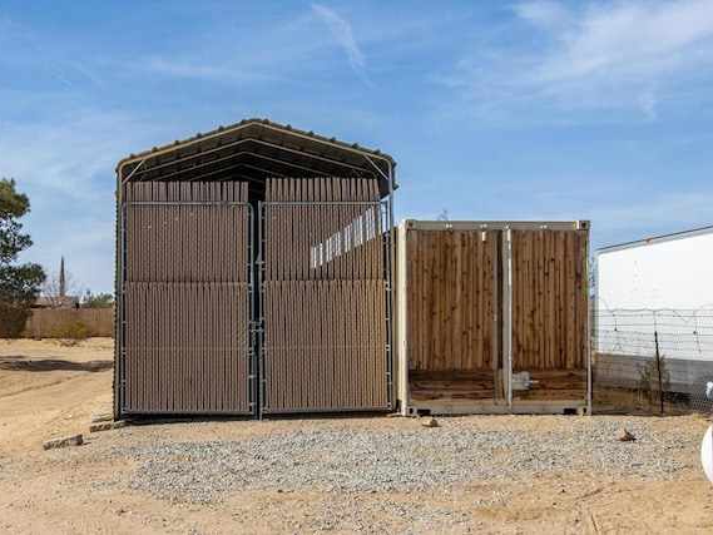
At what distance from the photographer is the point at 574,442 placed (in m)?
11.3

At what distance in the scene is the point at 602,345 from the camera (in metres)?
17.6

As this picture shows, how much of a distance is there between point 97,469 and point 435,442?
425 centimetres

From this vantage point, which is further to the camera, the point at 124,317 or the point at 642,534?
the point at 124,317

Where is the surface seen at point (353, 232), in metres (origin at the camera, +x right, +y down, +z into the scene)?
(-0.04, -0.60, 14.70)

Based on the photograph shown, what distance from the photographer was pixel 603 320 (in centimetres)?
1786

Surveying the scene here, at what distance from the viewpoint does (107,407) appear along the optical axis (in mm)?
16260

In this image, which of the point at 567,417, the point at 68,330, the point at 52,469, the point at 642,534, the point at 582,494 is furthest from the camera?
the point at 68,330

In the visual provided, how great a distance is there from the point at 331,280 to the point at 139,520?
24.0 ft

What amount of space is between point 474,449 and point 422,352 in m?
3.32

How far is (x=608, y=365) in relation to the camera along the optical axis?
1743cm

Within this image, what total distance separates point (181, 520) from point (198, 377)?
6.75 m

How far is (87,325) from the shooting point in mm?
51017

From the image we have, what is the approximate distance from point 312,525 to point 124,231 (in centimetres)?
830

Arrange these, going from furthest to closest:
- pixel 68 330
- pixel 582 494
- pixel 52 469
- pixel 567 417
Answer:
pixel 68 330 > pixel 567 417 > pixel 52 469 > pixel 582 494

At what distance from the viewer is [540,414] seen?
46.3 feet

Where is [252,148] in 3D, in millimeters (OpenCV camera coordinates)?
(-1929, -2209, 16007)

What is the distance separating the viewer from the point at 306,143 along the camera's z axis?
1541cm

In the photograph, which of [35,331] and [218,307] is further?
[35,331]

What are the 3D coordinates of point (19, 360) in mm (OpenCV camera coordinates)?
(-12543, 3451, 32265)

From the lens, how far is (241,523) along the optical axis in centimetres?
759

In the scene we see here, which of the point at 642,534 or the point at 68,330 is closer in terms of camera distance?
the point at 642,534

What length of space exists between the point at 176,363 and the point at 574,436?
658cm
